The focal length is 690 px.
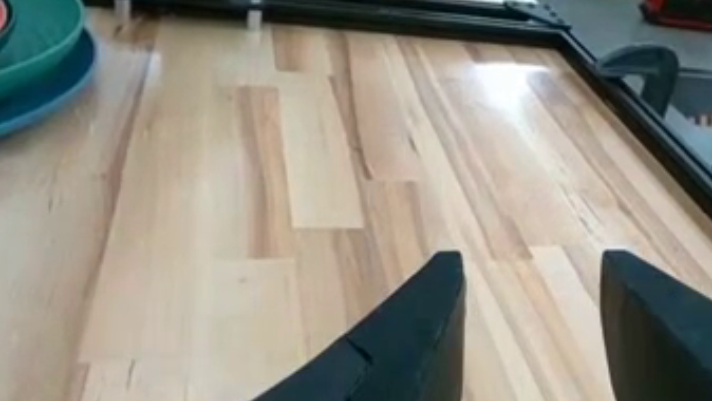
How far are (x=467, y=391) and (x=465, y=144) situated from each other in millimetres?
227

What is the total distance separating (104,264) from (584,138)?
1.171 feet

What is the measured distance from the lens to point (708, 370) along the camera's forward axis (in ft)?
0.216

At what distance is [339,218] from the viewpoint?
408mm

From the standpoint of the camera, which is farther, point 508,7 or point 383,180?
point 508,7

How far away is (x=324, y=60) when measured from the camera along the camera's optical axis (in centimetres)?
58.5

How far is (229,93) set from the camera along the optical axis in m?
0.515

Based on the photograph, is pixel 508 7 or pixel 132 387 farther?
pixel 508 7

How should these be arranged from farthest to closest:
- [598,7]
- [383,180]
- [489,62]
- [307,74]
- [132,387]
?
1. [598,7]
2. [489,62]
3. [307,74]
4. [383,180]
5. [132,387]

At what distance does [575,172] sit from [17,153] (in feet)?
1.160

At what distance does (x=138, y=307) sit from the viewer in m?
0.336

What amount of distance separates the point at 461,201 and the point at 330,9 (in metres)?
0.283

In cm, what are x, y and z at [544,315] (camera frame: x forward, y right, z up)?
(35.6, 10.0, -6.1)

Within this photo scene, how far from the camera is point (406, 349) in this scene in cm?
7.2

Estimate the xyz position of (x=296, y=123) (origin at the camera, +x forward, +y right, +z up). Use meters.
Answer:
(0.493, -0.039, 0.055)

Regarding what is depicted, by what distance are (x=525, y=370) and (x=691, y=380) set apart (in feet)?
0.869

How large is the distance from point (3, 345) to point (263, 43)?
35.0 cm

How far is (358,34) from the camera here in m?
0.639

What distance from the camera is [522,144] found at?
50.7 centimetres

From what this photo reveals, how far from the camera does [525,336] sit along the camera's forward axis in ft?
1.123

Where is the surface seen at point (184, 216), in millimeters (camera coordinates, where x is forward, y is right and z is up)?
(393, -90, -8)

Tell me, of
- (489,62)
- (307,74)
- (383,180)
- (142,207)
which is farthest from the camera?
(489,62)

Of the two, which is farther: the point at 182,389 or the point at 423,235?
the point at 423,235
